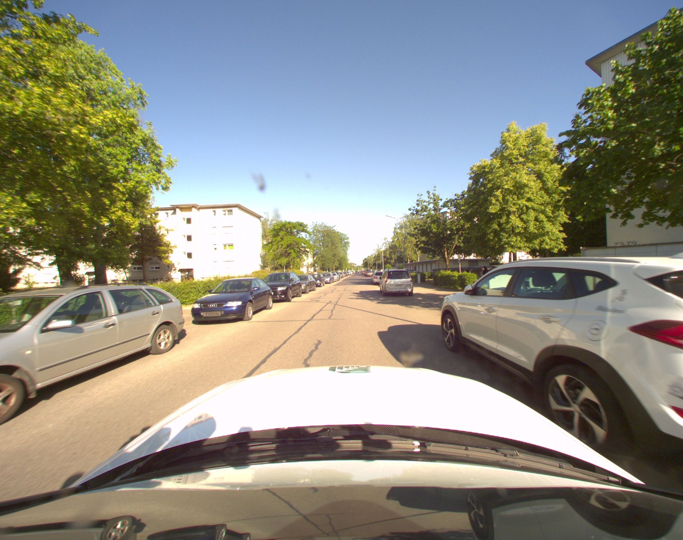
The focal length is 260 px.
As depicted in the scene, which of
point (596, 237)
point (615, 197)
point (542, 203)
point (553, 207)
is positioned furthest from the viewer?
point (596, 237)

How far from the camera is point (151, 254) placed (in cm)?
3304

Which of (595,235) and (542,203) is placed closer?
(542,203)

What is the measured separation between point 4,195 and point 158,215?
39790 millimetres

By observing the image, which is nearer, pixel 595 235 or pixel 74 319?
pixel 74 319

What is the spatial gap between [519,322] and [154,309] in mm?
6172

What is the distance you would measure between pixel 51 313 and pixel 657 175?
37.3ft

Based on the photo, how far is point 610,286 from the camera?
209cm

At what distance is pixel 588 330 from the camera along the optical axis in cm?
206

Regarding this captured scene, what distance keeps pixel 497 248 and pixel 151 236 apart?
126 ft

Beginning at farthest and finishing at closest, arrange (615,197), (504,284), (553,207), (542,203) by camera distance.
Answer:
(542,203), (553,207), (615,197), (504,284)

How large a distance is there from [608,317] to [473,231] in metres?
18.7

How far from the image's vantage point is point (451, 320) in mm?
4708

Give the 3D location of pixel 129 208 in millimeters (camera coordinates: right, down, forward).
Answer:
(-10571, -2881, 12444)

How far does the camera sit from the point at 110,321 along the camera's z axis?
4.06 meters

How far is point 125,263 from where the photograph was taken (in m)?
23.7

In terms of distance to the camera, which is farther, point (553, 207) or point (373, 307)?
point (373, 307)

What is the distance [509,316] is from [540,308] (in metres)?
0.47

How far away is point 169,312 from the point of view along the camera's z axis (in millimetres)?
5483

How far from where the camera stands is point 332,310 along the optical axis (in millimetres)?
9965

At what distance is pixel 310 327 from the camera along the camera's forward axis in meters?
6.97

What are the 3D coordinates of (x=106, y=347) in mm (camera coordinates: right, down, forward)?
(-3754, 1210, 3996)

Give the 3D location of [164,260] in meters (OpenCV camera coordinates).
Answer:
(-24.94, -1.03, 34.98)
